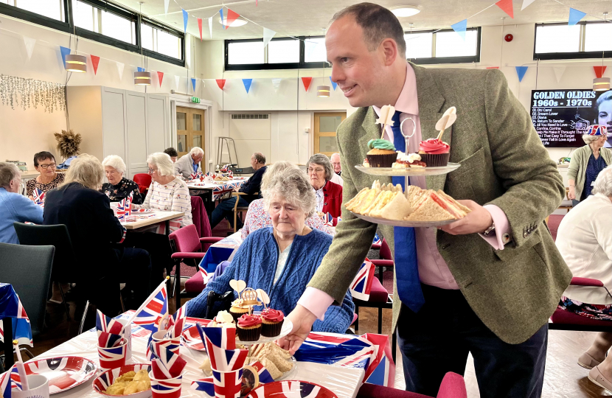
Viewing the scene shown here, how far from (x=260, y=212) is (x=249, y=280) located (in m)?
1.13

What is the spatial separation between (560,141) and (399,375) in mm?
8878

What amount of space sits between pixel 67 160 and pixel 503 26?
9.15m

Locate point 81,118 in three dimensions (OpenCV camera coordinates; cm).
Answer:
(-380, -136, 786)

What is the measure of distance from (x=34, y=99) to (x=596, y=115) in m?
10.5

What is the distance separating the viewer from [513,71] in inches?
404

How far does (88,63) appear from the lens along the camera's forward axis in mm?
8180

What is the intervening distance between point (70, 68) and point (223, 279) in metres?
5.73

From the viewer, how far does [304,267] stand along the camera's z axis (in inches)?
87.7

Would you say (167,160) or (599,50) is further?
(599,50)

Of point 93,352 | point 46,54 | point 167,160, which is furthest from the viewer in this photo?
point 46,54

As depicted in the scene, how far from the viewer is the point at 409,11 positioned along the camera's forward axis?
8.04 m

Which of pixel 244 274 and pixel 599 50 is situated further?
pixel 599 50

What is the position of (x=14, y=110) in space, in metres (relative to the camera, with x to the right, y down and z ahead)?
(-4.26, -1.29, 6.79)

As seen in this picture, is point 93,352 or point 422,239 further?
point 93,352

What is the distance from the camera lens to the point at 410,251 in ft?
4.05

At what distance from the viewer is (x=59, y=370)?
131cm

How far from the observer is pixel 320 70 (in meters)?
11.5

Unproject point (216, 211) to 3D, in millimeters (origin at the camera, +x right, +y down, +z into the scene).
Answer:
(-1416, 192, 7352)

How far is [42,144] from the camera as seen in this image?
7.35 m

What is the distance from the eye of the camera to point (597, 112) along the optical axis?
9672 mm

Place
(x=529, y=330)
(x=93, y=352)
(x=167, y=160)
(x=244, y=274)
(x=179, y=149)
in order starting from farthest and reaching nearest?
(x=179, y=149) > (x=167, y=160) > (x=244, y=274) > (x=93, y=352) > (x=529, y=330)

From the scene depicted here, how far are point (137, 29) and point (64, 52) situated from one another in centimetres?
241
